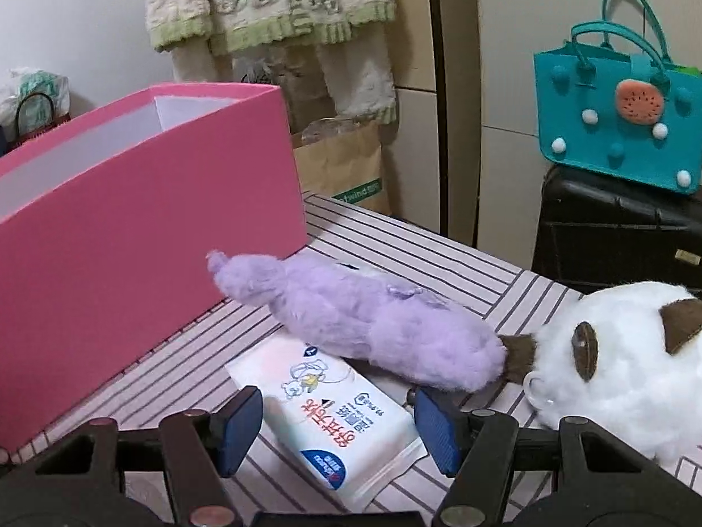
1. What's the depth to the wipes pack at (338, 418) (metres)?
0.157 metres
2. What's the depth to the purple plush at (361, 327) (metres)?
0.157 metres
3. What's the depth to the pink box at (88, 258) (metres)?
0.177 metres
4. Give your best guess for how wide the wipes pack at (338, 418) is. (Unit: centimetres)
4.4 centimetres
